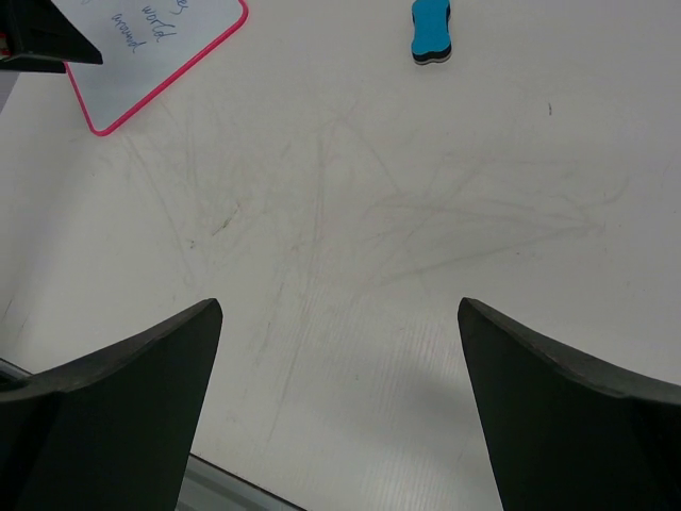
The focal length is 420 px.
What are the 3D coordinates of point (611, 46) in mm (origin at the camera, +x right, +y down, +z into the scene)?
(251, -200, 383)

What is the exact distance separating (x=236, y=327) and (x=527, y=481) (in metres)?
0.368

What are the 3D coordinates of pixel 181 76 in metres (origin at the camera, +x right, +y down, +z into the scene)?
(-0.217, -0.250, 0.556)

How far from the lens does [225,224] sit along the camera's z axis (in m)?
0.468

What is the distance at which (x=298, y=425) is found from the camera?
386mm

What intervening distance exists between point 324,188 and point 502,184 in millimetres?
177

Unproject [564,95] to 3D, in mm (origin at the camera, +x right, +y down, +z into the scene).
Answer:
(208, -155, 384)

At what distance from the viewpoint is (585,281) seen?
33.9 cm

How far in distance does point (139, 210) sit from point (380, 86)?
326 millimetres

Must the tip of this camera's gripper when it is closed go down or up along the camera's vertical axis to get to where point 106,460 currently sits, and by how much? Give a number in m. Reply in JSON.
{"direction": "down", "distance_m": 0.021}

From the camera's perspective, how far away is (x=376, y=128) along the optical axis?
0.439m

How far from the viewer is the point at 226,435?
406mm

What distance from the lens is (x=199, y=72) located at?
546 millimetres

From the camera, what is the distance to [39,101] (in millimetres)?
645

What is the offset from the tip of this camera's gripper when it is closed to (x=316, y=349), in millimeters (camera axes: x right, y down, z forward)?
(-23, 67, 249)

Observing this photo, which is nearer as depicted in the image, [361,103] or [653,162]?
[653,162]

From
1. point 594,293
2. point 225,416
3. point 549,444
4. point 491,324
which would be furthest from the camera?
point 225,416

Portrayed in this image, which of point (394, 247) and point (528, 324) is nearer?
point (528, 324)

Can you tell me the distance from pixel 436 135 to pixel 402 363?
225 millimetres

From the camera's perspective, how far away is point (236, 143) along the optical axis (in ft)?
1.617

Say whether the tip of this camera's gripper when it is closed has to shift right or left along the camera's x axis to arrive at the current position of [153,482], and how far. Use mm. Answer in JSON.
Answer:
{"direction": "left", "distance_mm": 44}

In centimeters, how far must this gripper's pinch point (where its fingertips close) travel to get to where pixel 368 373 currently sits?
24.5

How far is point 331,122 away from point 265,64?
5.32 inches

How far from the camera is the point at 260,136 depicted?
1.591 ft

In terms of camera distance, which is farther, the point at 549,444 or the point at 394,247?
the point at 394,247

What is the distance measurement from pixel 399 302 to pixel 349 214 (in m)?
0.104

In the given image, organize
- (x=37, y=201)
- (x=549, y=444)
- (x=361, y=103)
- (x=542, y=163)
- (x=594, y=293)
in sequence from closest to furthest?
(x=549, y=444) → (x=594, y=293) → (x=542, y=163) → (x=361, y=103) → (x=37, y=201)
